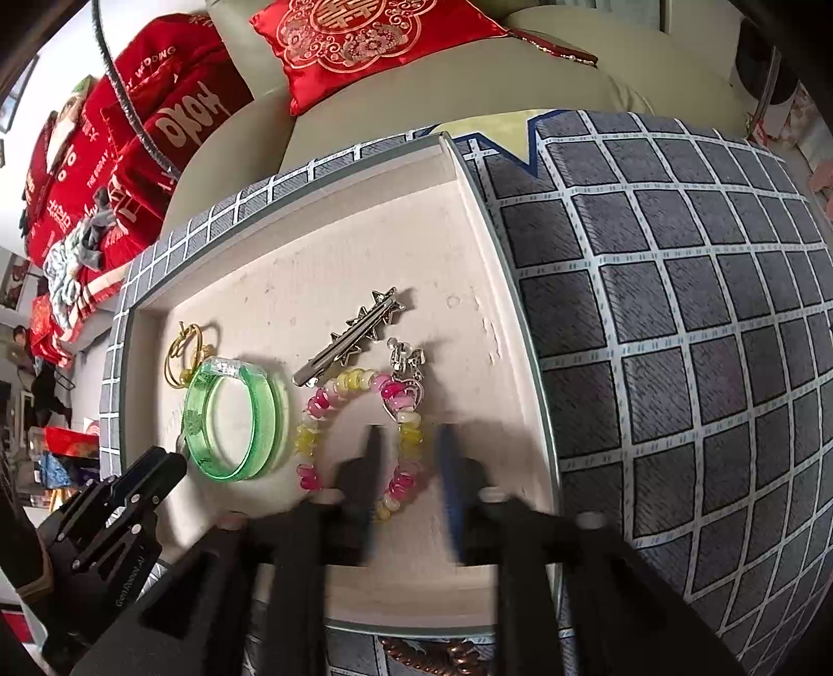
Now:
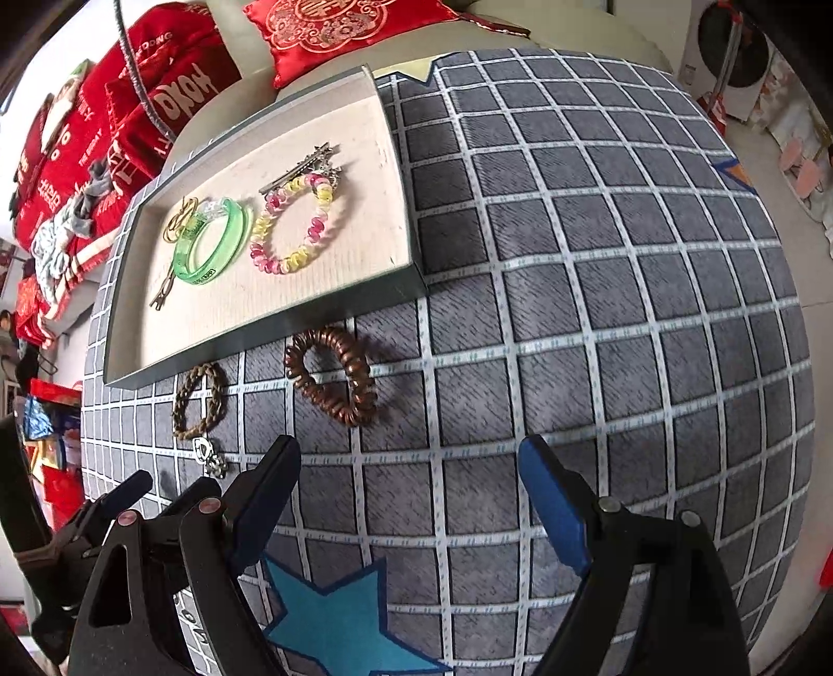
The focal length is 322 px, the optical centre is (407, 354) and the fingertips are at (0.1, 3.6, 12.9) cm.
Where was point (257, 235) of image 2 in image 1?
[304, 452]
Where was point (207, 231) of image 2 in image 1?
[224, 390]
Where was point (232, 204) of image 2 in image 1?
[252, 374]
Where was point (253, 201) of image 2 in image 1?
[283, 370]
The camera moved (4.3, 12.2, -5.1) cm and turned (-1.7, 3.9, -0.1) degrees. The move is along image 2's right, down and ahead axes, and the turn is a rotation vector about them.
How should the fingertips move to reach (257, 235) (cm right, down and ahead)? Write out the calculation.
Match in image 1: (304, 452)
Lens distortion: too large to triangulate
Depth by eye ~ 19.0 cm
Right of the camera ~ -10.2 cm
Down from the camera ~ -8.1 cm
Offset = (right, down, depth) - fingertips = (-10.2, -8.1, 19.0) - (0.1, 3.6, 12.9) = (-10.3, -11.7, 6.1) cm
Between the fingers? no
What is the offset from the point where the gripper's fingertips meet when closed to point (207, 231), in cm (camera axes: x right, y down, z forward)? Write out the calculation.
Match in image 1: (224, 390)
Lens distortion: too large to triangulate
Depth by eye ~ 21.8 cm
Right of the camera ~ -16.9 cm
Down from the camera ~ -10.5 cm
Offset = (right, down, depth) - fingertips = (-16.9, -10.5, 21.8) - (0.1, 3.6, 12.9) = (-17.0, -14.1, 8.9) cm
Between the fingers? no
